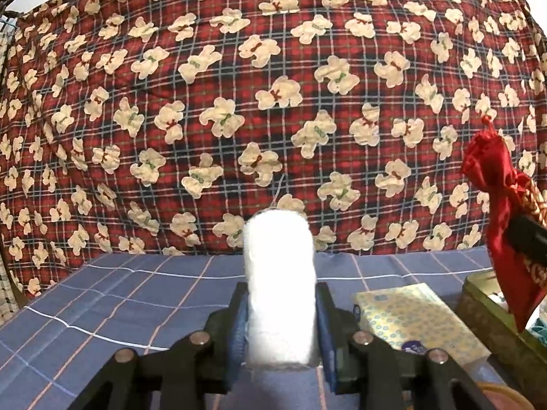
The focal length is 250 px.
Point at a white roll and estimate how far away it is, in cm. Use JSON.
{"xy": [279, 246], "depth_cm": 11.9}
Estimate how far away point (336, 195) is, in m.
0.44
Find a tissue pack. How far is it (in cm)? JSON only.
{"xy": [410, 317], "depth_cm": 19.4}
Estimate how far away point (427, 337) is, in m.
0.17
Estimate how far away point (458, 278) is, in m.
0.36
